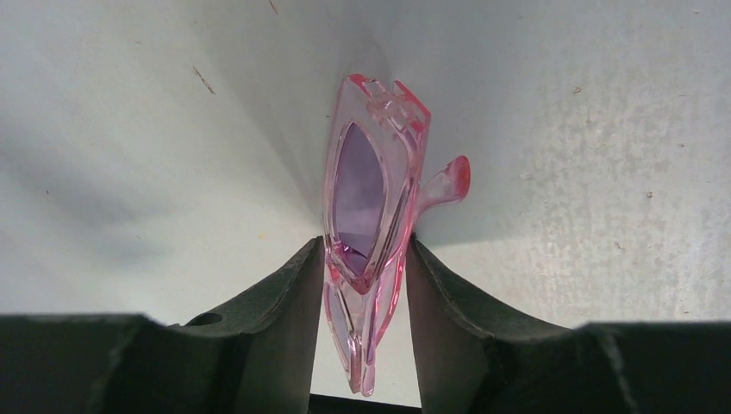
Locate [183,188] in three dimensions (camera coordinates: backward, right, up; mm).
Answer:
(-169, -85, 9)

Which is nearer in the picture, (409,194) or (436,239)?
(409,194)

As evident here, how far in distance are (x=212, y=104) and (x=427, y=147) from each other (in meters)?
0.078

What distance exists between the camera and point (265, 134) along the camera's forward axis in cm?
13.4

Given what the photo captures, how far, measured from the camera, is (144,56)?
0.128m

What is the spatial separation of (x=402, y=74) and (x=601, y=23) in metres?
0.049

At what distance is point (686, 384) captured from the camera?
0.030m

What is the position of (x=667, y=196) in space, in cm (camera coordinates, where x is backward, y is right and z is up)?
(-10.6, 8.7, 0.3)

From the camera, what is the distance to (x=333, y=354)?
0.775ft

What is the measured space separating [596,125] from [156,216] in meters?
0.196

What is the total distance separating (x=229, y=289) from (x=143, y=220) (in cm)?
6.1

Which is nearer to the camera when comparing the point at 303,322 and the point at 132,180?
the point at 303,322

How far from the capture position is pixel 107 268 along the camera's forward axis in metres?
0.250

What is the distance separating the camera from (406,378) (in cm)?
22.8

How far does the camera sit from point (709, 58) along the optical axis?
0.083 m

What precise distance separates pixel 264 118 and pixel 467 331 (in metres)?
0.100

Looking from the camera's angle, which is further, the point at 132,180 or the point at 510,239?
the point at 132,180

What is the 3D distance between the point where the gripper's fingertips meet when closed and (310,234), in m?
0.028

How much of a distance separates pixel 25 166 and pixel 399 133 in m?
0.210

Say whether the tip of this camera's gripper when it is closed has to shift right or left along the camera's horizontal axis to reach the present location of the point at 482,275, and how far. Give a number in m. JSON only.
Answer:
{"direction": "right", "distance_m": 0.047}

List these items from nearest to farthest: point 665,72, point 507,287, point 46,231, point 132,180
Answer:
point 665,72
point 507,287
point 132,180
point 46,231

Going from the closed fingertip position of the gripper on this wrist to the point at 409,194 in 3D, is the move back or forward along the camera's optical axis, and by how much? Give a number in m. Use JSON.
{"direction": "back", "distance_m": 0.029}

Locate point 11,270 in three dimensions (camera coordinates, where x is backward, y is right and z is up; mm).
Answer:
(-306, -297, -53)

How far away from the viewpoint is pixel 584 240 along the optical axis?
4.90 inches

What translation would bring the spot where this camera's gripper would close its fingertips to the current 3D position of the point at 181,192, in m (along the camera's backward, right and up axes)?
(-0.022, -0.085, 0.024)

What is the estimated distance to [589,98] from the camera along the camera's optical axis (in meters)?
0.096

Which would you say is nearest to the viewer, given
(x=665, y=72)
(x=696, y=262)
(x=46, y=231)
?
(x=665, y=72)
